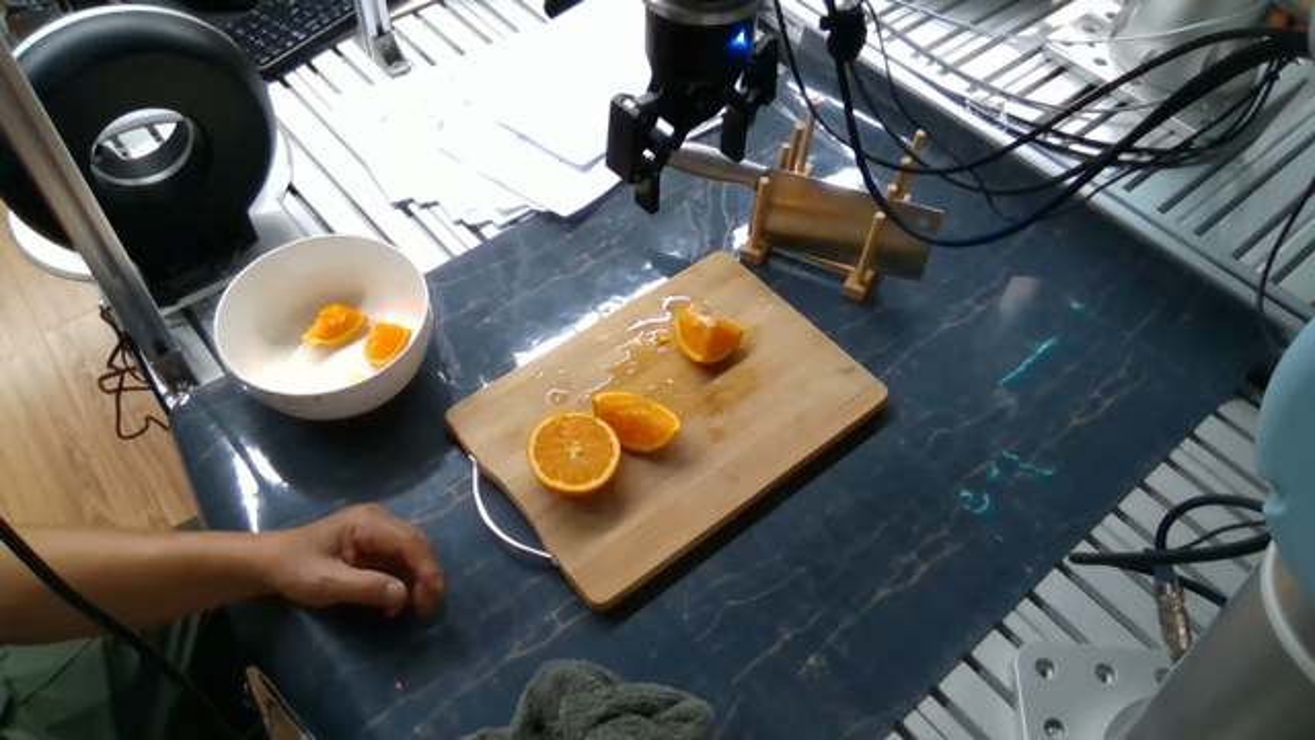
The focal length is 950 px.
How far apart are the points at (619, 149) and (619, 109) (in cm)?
3.5
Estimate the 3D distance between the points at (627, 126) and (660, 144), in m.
0.04
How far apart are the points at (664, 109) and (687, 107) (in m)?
0.02
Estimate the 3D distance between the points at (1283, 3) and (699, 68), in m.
0.34
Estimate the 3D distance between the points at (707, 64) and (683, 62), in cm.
1.6
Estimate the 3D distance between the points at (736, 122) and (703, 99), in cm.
8.0
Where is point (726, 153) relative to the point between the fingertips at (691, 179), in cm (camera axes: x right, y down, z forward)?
2.9, -2.5, 1.9
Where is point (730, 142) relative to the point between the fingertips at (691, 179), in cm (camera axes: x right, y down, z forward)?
3.1, -3.1, 0.8
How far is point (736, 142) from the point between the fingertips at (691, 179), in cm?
4.7
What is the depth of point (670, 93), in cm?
65.3
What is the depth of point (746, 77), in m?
0.73
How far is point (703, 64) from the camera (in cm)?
62.8
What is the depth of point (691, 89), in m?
0.66
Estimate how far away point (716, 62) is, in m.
0.63
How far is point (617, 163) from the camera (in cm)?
68.1
